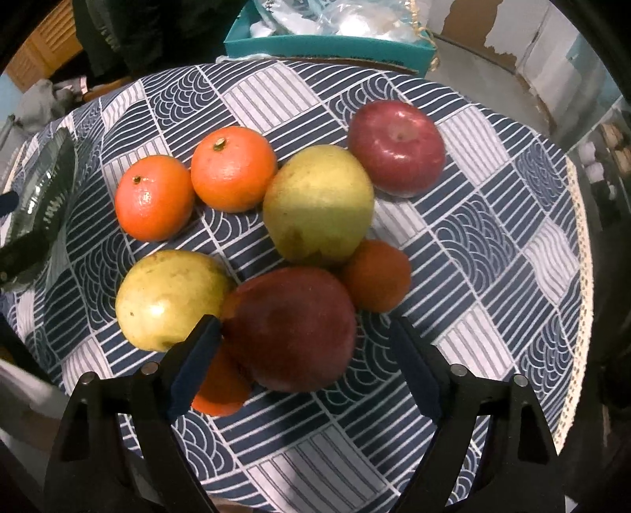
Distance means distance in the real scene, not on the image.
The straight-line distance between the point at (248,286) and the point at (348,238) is 5.6 cm.
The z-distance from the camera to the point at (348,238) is 12.4 cm.
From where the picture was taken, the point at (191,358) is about 8.0 cm away.
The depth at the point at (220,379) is 11.1 cm.
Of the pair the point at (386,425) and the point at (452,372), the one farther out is the point at (386,425).
